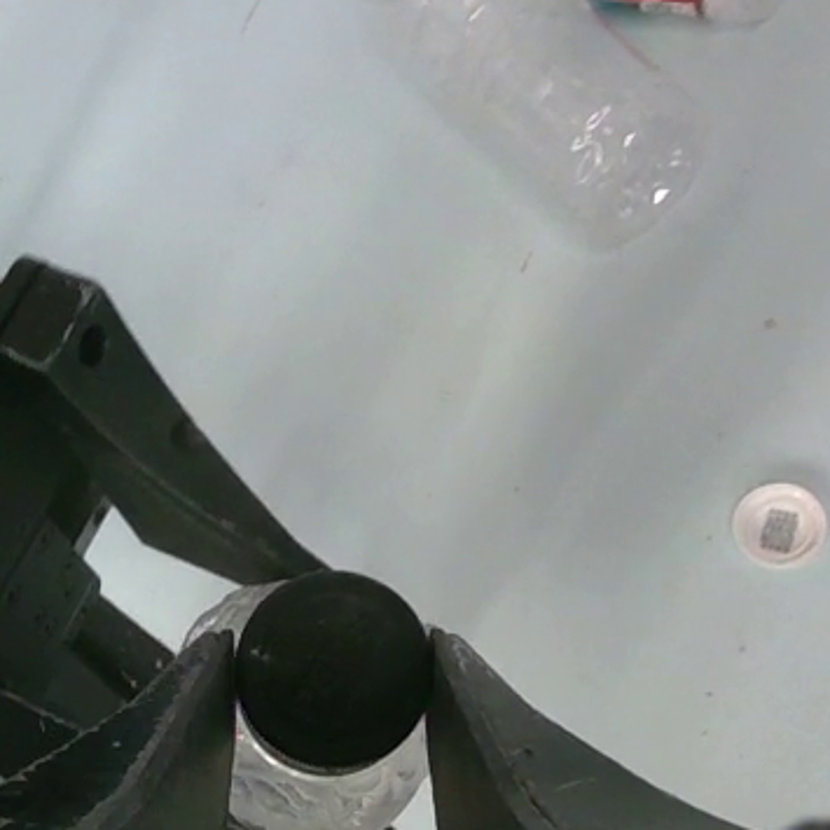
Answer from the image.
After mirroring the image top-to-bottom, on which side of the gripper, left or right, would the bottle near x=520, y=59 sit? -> Right.
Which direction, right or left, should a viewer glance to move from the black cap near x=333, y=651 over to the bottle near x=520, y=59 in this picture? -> Right.
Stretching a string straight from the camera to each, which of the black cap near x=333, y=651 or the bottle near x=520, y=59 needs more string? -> The bottle.
